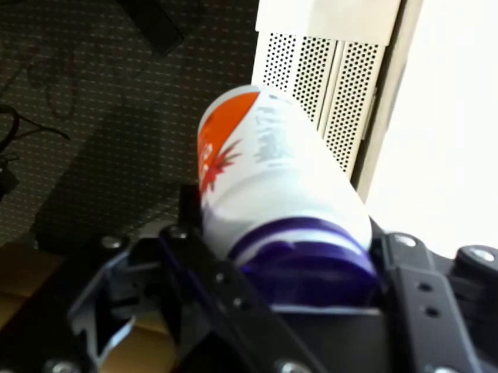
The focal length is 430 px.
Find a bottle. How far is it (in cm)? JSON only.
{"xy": [287, 225], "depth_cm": 11.8}
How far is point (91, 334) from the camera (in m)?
0.094
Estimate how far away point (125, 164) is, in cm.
128.2
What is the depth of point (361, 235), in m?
0.125
